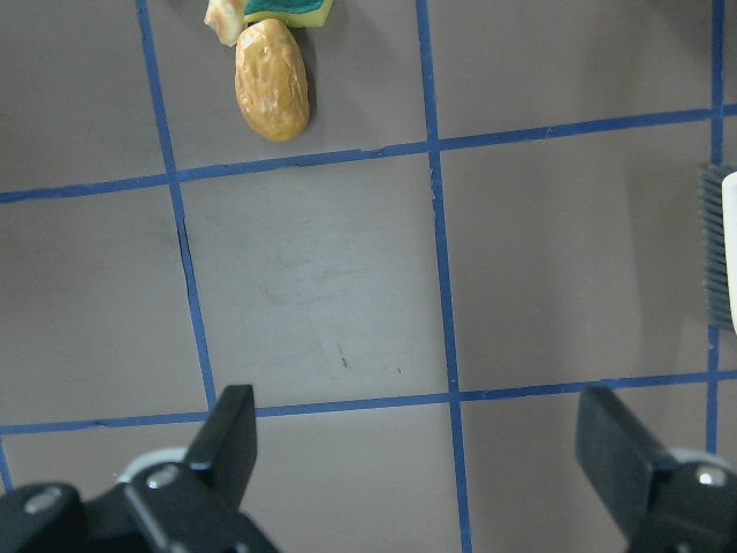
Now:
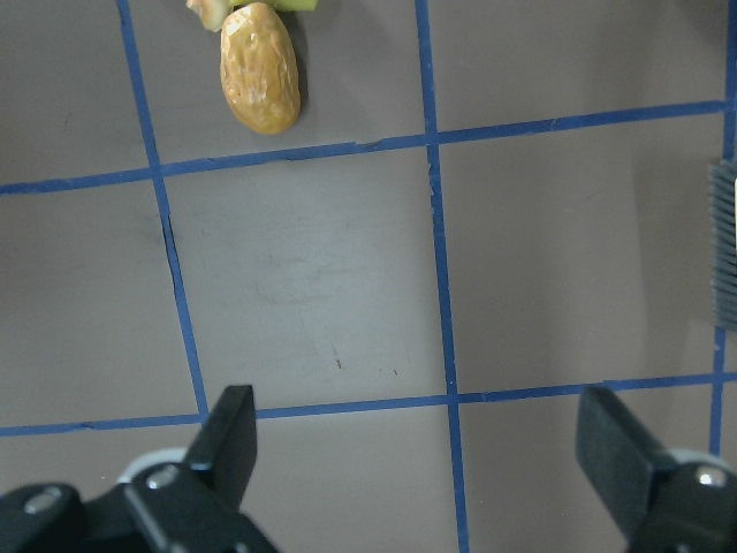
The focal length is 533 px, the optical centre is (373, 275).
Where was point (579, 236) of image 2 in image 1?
[575, 238]
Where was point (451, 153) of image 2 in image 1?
[452, 159]
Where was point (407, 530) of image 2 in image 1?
[410, 528]
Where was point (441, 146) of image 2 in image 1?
[442, 153]
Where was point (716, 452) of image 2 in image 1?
[713, 451]
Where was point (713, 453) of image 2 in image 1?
[710, 452]
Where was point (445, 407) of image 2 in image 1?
[447, 405]
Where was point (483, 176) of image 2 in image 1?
[482, 181]
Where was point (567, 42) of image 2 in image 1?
[560, 54]
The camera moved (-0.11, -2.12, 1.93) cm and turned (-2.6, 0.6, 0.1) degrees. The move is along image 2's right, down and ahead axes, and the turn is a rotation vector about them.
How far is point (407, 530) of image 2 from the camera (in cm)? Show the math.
Match in image 1: (410, 528)
Lens distortion: small
With the camera's turn undone = (410, 528) rotated by (2.6, -0.6, -0.1) degrees = (404, 499)
Parallax in y = 499 − 530 = -31 px
Pixels from centre = 499 − 275 = 224 px
Depth = (focal length × move down − pixels from centre × move ahead) / parallax = (533 × (-2.12) − 224 × 1.93) / (-31) = (-1129.96 − 432.32) / (-31) = -1562.28 / (-31) = 50.4 cm
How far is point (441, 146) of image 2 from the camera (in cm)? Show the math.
Match in image 1: (442, 153)
Lens distortion: small
With the camera's turn undone = (442, 153) rotated by (2.6, -0.6, -0.1) degrees = (437, 127)
Parallax in y = 127 − 146 = -19 px
Pixels from centre = 127 − 275 = -148 px
Depth = (focal length × move down − pixels from centre × move ahead) / parallax = (533 × (-2.12) − (-148) × 1.93) / (-19) = (-1129.96 − (-285.64)) / (-19) = -844.32 / (-19) = 44.4 cm
